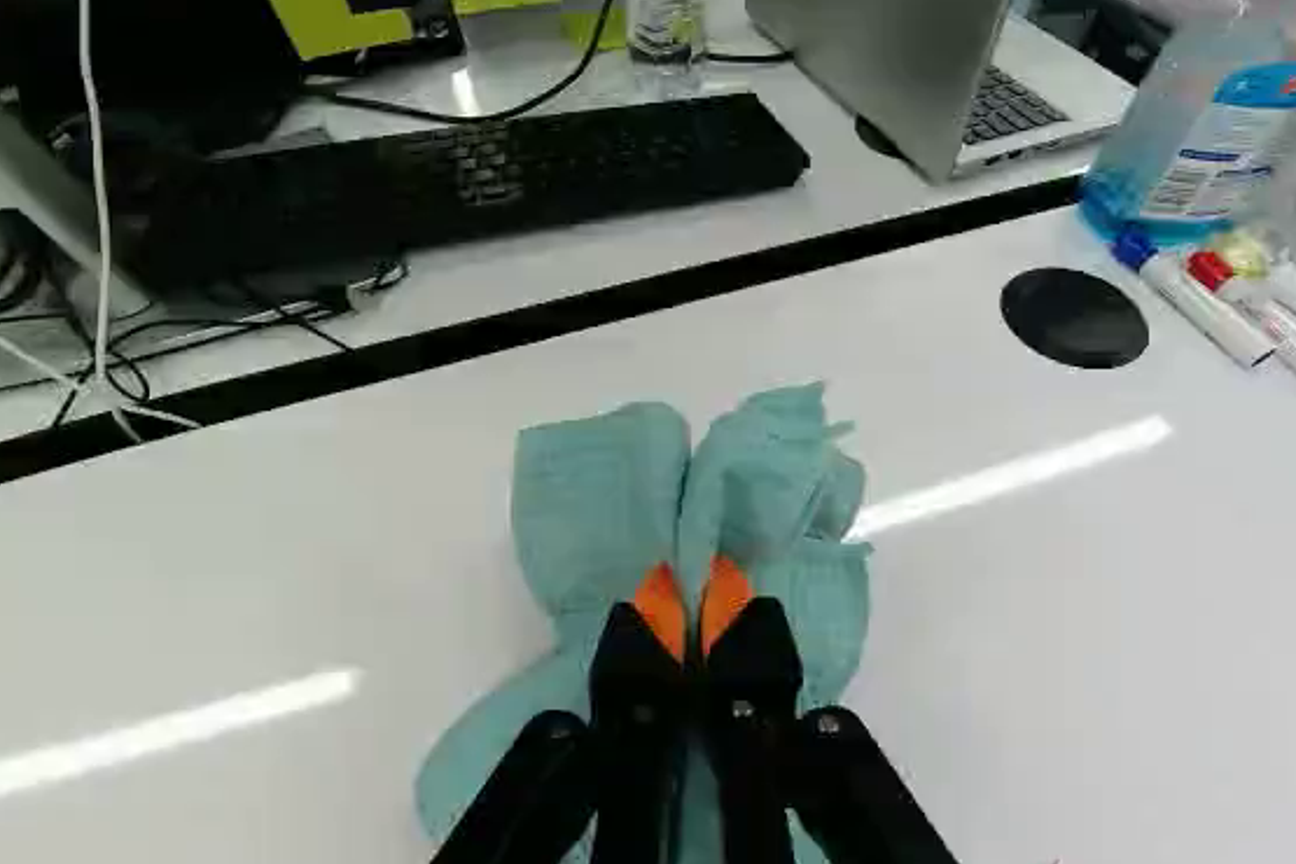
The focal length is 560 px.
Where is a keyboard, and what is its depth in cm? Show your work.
Location: (358, 199)
Endpoints: (146, 232), (798, 143)
Size in the image = sqrt((798 - 146)^2 + (232 - 143)^2) = 658 px
Physical size ≈ 43.3 cm
Depth = focal length * physical size / size in the image = 560 * 43.3 / 658 = 36.9 cm
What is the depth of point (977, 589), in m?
0.267
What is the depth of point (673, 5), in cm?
42.4
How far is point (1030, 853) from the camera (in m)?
0.213
